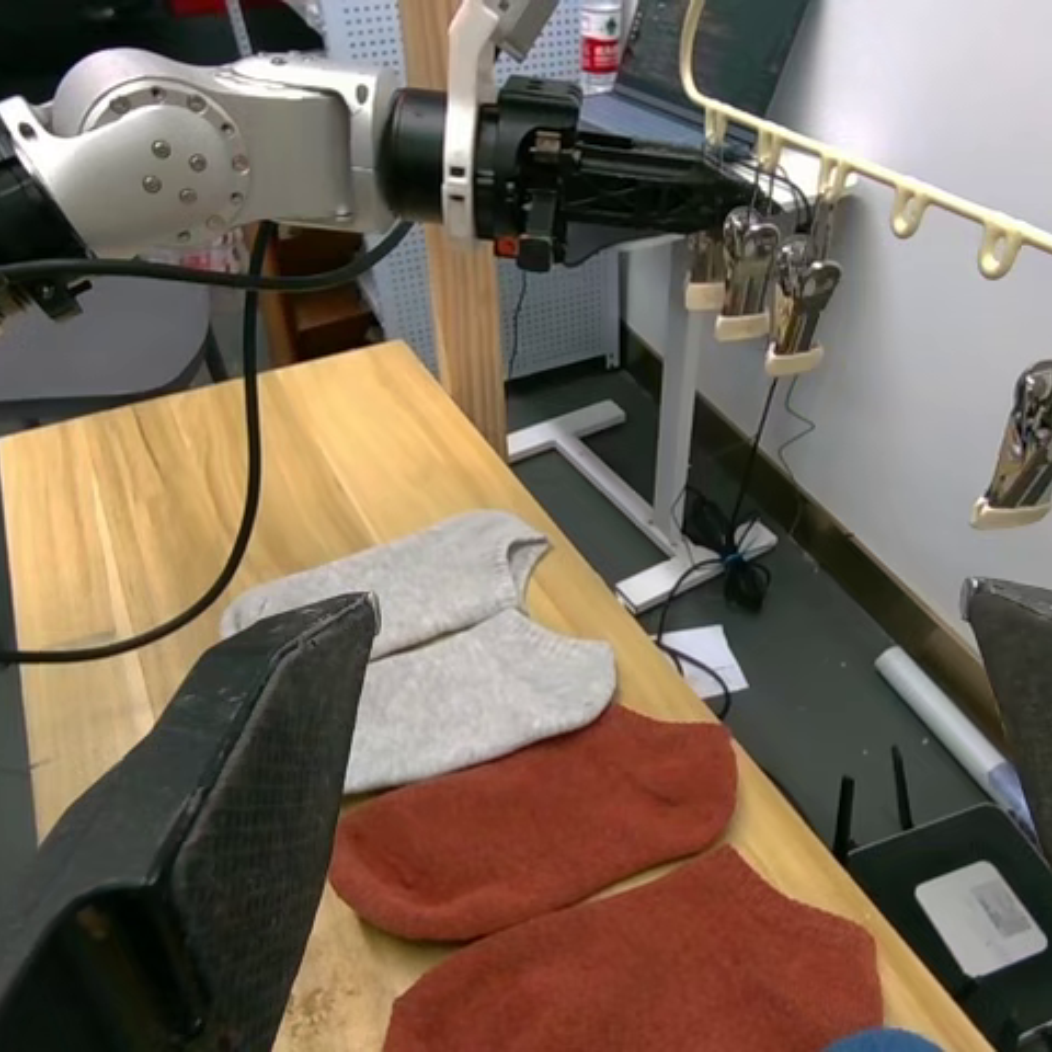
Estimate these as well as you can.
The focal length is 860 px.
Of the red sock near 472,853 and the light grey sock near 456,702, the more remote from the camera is the light grey sock.
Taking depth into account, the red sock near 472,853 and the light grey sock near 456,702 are 8.0 centimeters apart.
